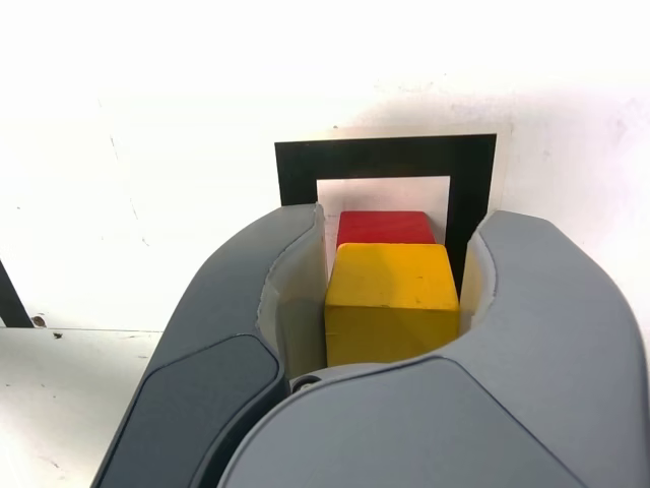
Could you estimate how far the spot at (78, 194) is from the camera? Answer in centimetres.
20.4 cm or so.
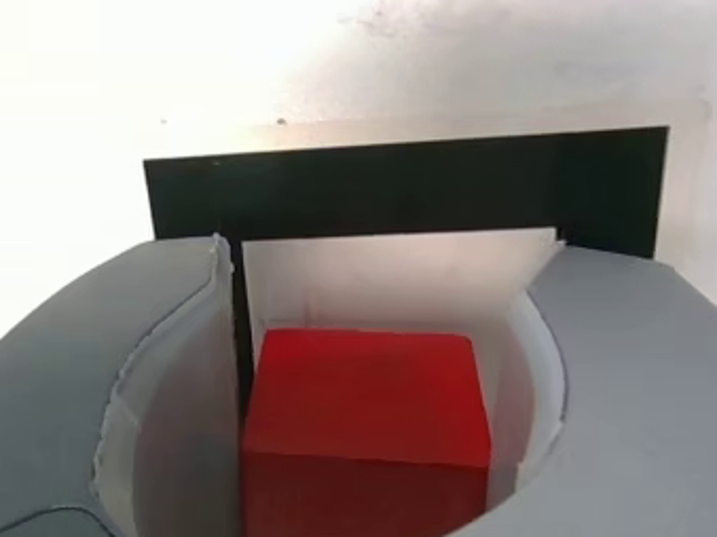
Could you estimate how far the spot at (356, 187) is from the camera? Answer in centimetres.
16.4 cm or so.
